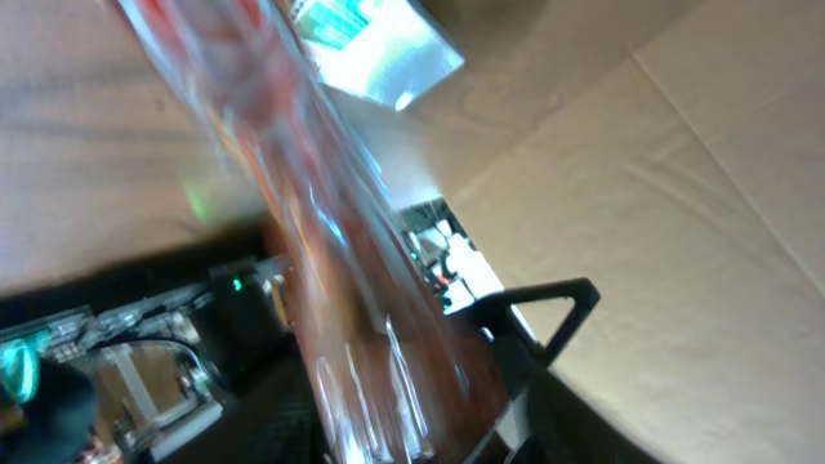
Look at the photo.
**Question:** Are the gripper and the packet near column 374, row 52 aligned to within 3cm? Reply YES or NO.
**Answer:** NO.

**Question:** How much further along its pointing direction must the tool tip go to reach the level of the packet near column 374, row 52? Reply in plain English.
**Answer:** 12.8cm in the pointing direction.

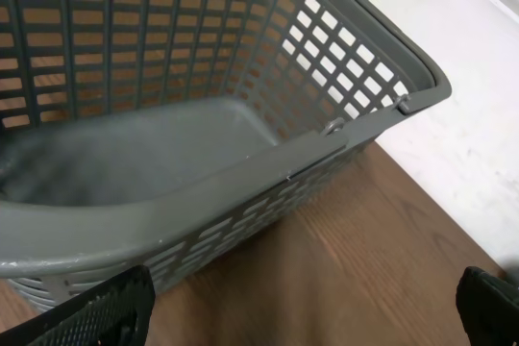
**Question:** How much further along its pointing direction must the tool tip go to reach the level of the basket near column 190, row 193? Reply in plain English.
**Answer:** 3.4cm in the pointing direction.

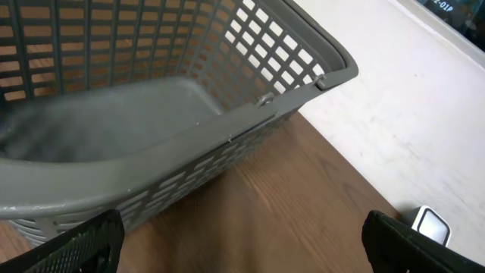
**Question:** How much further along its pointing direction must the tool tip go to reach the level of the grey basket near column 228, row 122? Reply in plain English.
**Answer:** 6.7cm in the pointing direction.

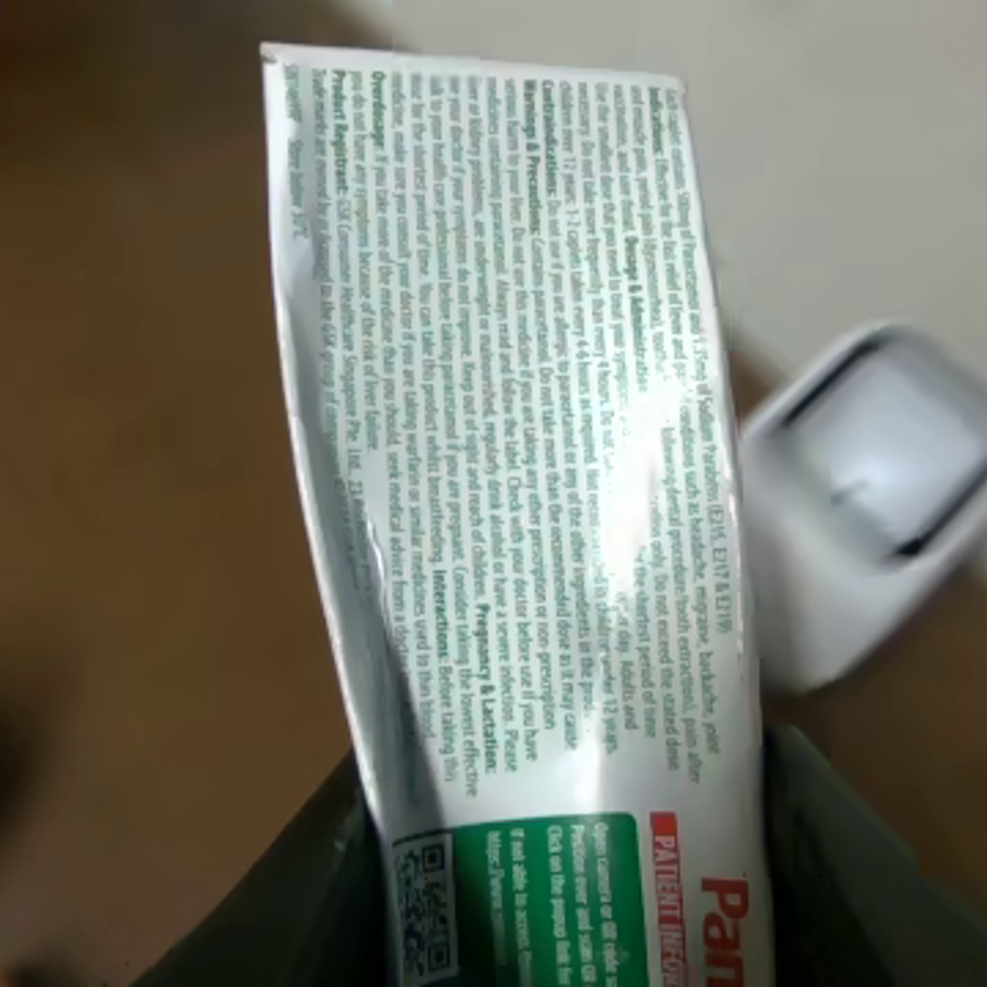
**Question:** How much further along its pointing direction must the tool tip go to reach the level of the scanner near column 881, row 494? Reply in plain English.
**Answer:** 21.5cm in the pointing direction.

